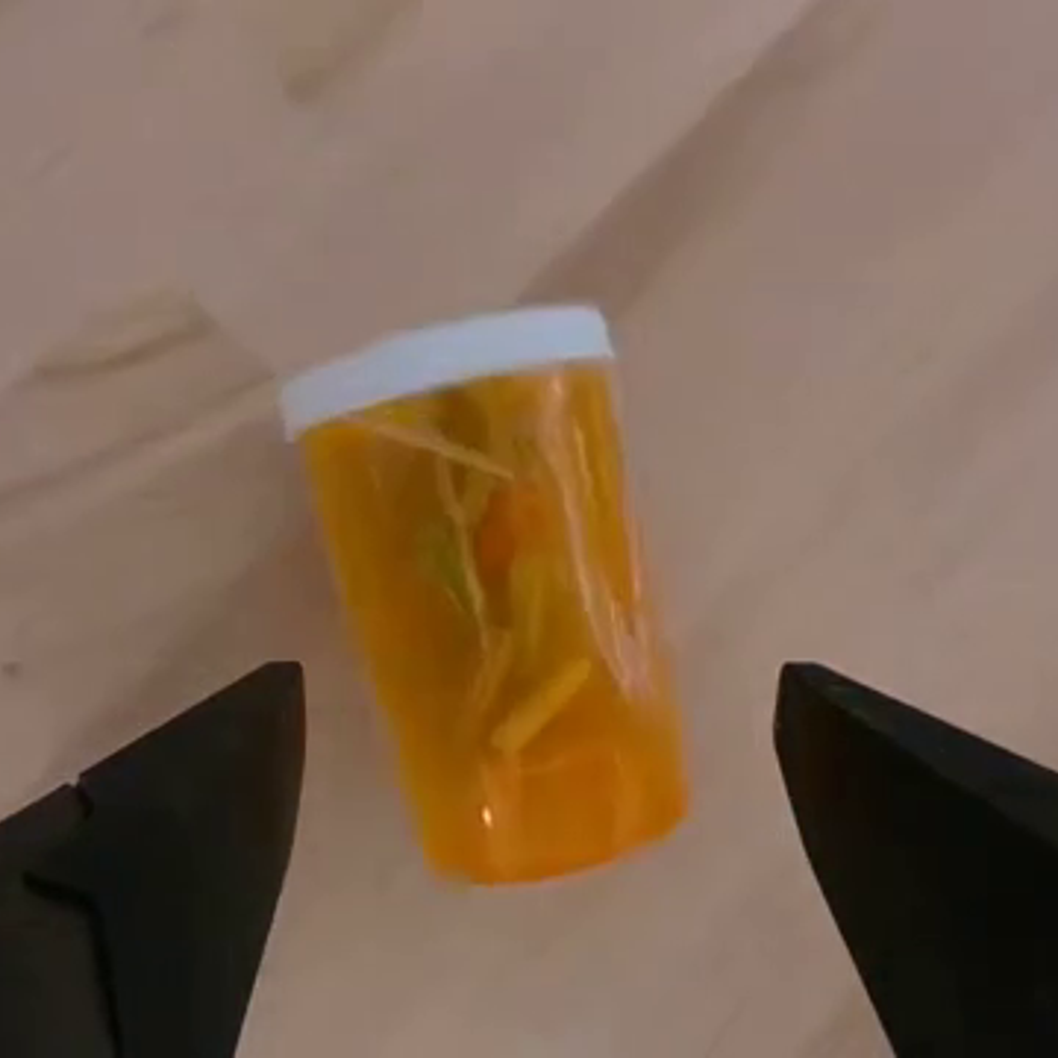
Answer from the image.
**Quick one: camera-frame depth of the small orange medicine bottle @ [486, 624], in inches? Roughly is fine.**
5

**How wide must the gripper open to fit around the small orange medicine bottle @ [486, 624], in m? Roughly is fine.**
0.04

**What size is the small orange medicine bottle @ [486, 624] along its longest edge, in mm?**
69

